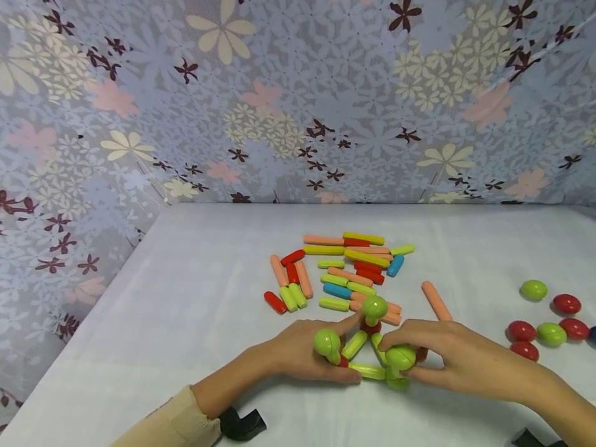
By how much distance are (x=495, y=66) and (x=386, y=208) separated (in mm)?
369

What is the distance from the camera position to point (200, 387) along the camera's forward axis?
15.00 inches

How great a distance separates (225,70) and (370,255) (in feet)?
1.379

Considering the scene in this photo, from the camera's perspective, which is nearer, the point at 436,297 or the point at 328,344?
the point at 328,344

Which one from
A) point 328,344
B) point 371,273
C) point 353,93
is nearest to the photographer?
point 328,344

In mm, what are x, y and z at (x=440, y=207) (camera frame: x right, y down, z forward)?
(334, -40, 688)

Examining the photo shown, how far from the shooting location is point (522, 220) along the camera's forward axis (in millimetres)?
633

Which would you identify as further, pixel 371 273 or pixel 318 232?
pixel 318 232

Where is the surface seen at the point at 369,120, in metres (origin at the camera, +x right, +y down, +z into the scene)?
(0.115, -0.185, 0.480)

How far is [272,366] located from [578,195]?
0.711 meters

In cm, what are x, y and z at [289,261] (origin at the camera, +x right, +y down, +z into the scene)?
(-1.6, 8.5, 59.7)

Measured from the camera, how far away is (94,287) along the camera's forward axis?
0.608 meters

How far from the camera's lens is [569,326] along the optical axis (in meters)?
0.425

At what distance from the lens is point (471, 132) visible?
0.476 metres

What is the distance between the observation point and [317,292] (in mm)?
536

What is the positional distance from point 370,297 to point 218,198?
51.7 cm

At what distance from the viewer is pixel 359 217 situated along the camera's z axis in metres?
0.691

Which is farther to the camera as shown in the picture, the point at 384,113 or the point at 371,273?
the point at 371,273

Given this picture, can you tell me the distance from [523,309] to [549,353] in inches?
3.05

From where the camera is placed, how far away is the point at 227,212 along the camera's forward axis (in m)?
0.763

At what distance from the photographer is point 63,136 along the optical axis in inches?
19.65

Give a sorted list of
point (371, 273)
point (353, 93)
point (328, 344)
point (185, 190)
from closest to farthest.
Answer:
1. point (328, 344)
2. point (353, 93)
3. point (371, 273)
4. point (185, 190)

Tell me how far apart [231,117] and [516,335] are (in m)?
0.599
